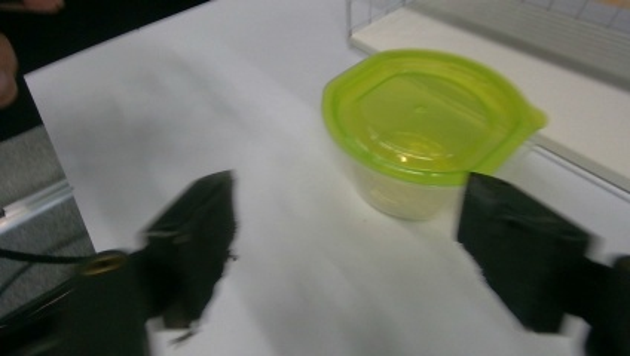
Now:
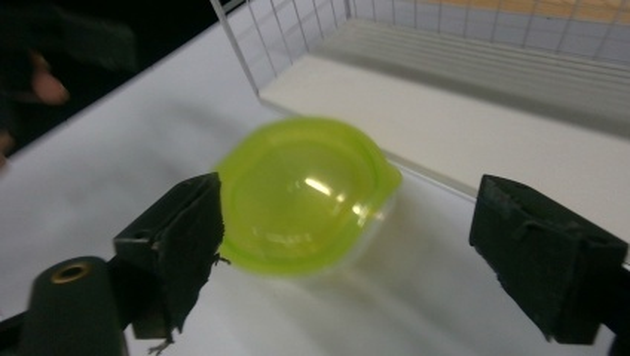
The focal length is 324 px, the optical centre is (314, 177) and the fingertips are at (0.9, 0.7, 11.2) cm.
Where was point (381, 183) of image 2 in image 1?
[516, 134]
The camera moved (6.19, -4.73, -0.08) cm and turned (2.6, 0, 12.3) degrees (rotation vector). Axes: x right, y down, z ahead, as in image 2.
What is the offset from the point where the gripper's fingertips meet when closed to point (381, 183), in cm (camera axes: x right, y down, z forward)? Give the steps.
Same point in image 1: (516, 134)
Lens distortion: small
Without the rotation = (516, 134) rotated by (-2.6, 0, -12.3) degrees = (502, 107)
Shift in x = 502 - 381 = 121 px
Pixels from centre = 502 - 314 = 188 px
Depth = (focal length · move right - pixels from centre · move ahead) / shift = (324 · 6.19 - 188 · (-0.08)) / 121 = (2005.56 - (-15.04)) / 121 = 2020.6 / 121 = 16.7 cm
Right of the camera = (x - centre x) · depth / focal length = (381 - 314) · 16.7 / 324 = 3.5 cm
Down from the camera = (y - centre y) · depth / focal length = (183 - 177) · 16.7 / 324 = 0.3 cm
Offset = (right, down, depth) - fingertips = (3.5, 0.3, 16.7) - (0.9, 0.7, 11.2) = (2.6, -0.4, 5.5) cm
Between the fingers? no
